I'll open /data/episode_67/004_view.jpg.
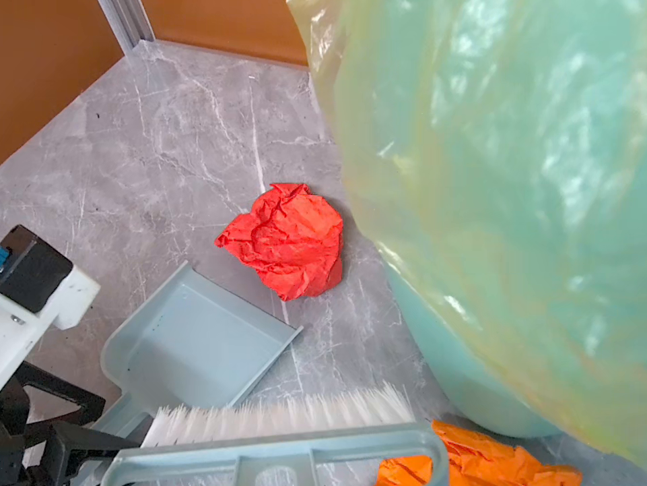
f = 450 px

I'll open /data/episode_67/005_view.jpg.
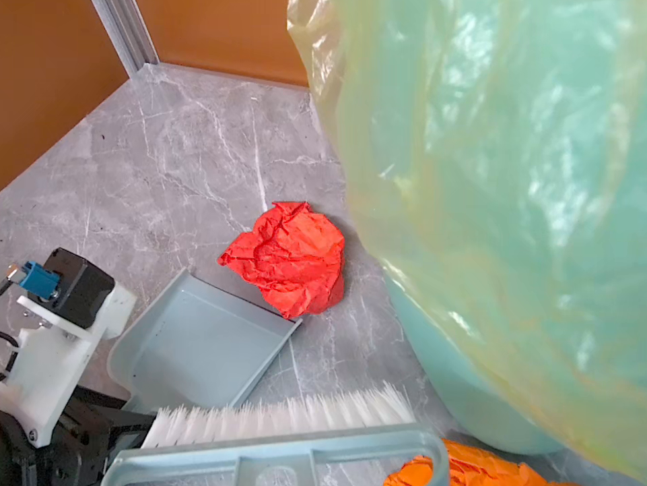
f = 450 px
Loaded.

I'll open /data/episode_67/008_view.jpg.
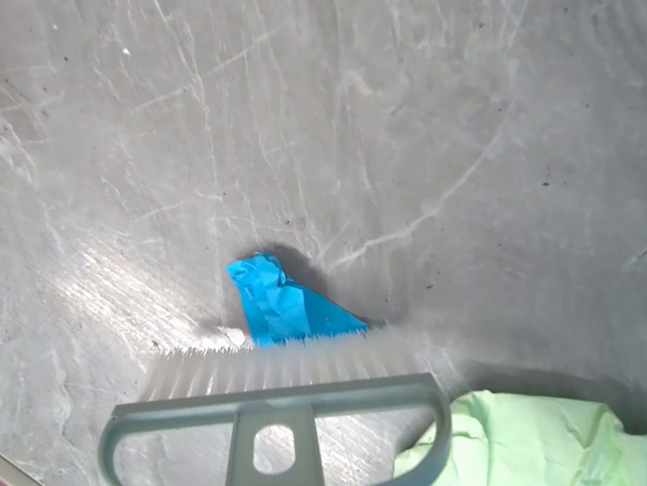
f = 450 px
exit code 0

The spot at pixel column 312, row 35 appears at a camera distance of 19.4 cm.
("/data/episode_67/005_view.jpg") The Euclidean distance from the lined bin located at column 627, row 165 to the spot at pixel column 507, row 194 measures 1.7 cm.
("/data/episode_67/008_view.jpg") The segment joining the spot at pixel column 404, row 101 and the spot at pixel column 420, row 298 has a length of 7.6 cm.
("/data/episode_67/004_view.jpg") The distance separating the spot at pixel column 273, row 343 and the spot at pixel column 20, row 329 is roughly 18.0 cm.
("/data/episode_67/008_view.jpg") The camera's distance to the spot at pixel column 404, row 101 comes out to 19.3 cm.
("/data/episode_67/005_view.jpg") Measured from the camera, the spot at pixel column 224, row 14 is 60.6 cm away.
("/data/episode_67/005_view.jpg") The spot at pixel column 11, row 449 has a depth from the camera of 21.1 cm.
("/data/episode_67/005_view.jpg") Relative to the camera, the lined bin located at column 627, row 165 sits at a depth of 6.9 cm.
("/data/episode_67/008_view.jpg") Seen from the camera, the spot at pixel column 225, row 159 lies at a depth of 20.0 cm.
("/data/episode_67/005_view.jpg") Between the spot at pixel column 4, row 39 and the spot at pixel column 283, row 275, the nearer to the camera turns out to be the spot at pixel column 283, row 275.
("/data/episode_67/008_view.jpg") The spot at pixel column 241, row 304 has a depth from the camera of 20.3 cm.
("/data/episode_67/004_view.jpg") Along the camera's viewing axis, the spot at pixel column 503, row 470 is 26.0 cm out.
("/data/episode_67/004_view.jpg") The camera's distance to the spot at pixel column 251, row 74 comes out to 57.9 cm.
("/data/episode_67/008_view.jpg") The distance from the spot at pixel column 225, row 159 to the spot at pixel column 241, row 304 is 6.1 cm.
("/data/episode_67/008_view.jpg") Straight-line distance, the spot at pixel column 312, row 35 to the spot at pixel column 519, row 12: 8.0 cm.
